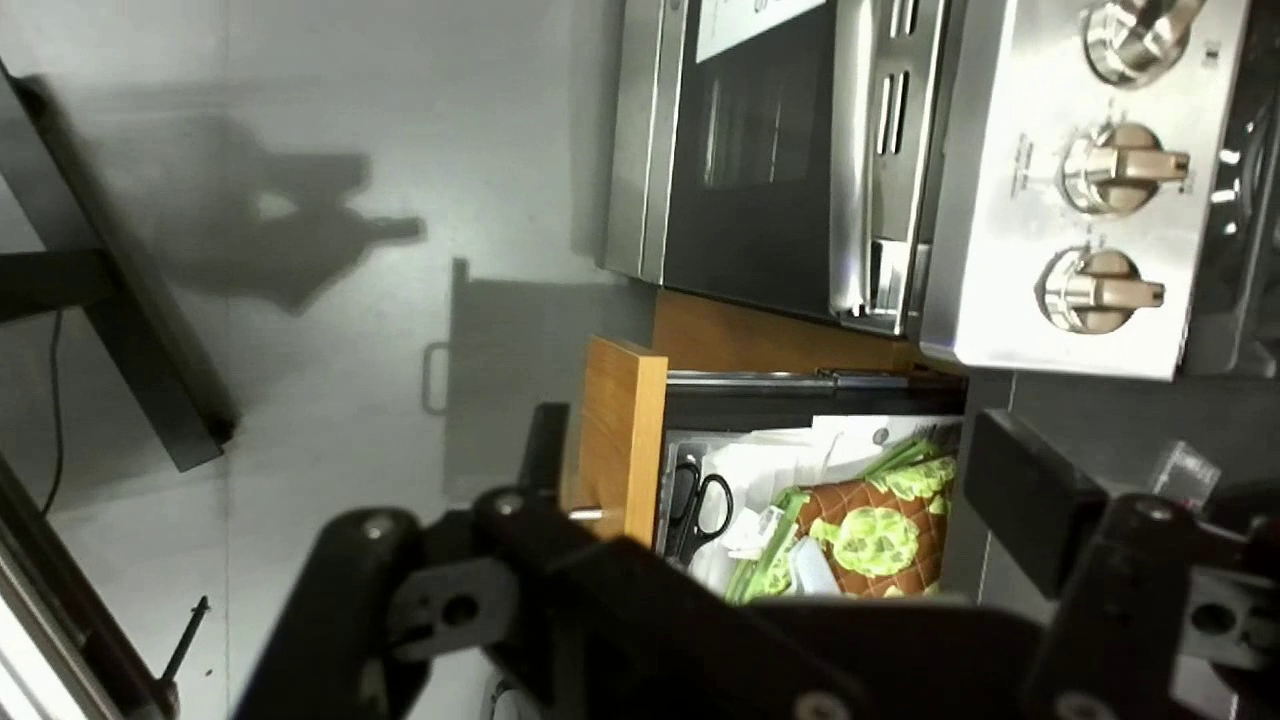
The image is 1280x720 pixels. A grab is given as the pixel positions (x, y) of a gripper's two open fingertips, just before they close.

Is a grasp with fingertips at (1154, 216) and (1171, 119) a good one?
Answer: Yes

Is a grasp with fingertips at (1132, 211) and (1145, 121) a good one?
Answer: Yes

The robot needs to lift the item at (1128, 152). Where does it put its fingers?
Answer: [[1131, 208], [1140, 125]]

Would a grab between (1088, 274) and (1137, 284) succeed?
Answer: No

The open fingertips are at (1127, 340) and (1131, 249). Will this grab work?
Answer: Yes

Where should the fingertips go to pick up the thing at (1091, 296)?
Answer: [[1031, 295], [1176, 299]]

